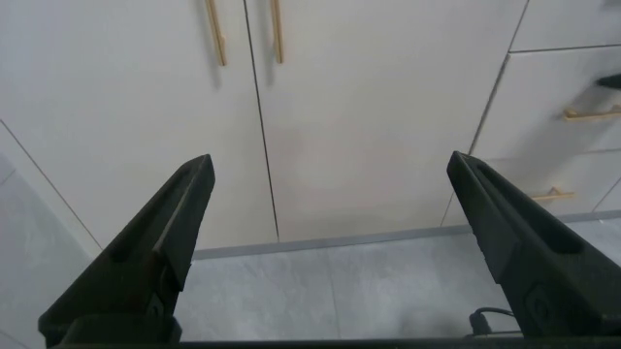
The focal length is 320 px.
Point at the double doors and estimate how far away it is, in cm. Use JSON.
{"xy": [369, 126], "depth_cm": 56.0}
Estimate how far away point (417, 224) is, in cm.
76.8
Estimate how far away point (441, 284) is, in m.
0.799
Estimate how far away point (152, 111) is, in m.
0.483
